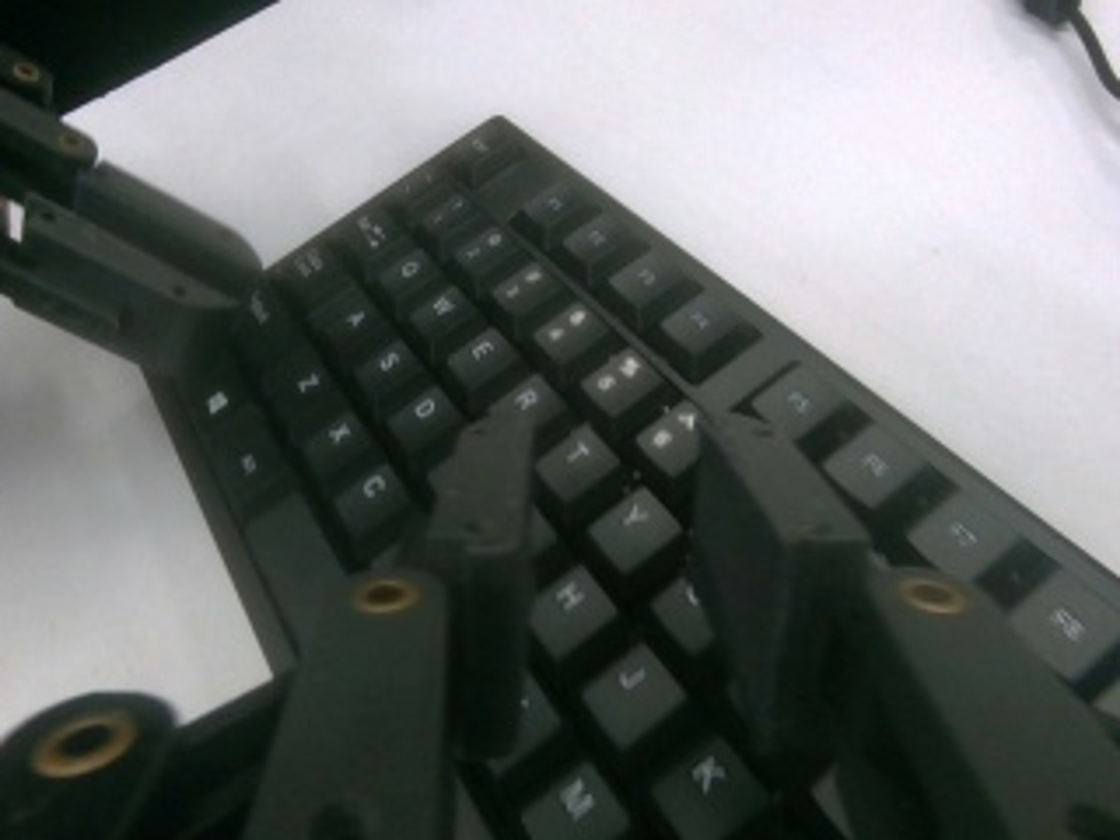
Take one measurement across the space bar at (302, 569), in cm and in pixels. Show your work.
Actual size ≈ 1.5 cm
Edge pixels: (268, 584), (332, 557)
Size in pixels = √((332 - 268)² + (584 - 557)²) = 69 px
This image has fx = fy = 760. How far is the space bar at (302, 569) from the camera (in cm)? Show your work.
Distance = focal length × actual size / size in pixels = 760 × 1.5 / 69 = 16.5 cm
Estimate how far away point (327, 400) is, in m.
0.18
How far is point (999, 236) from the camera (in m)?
0.19
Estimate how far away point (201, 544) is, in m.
0.19
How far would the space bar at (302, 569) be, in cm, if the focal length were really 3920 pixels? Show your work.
Distance = focal length × actual size / size in pixels = 3920 × 1.5 / 69 = 85.2 cm
